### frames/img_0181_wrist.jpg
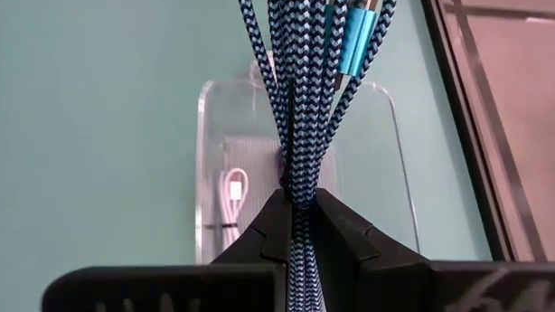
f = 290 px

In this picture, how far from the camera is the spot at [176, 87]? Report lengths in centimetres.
30.2 centimetres

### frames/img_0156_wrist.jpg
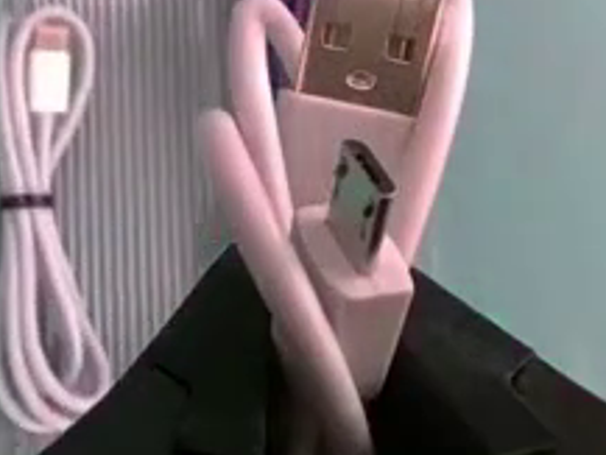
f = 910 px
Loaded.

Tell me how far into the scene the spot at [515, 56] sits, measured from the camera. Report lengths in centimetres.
30.1 centimetres

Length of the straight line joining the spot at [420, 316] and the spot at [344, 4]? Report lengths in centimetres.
3.2 centimetres

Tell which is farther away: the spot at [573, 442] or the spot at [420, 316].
the spot at [420, 316]

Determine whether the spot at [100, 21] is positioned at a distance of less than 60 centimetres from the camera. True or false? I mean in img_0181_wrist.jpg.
true

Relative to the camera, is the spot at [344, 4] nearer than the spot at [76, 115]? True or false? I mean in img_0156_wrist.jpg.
true

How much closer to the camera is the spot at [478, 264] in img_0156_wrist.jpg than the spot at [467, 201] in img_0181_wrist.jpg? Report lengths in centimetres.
5.1 centimetres

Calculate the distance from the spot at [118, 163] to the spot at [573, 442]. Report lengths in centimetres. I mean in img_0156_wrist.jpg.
20.7 centimetres

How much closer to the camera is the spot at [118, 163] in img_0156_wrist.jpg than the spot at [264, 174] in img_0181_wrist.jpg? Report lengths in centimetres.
4.3 centimetres

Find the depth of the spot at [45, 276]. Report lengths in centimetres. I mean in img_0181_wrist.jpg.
24.1 centimetres

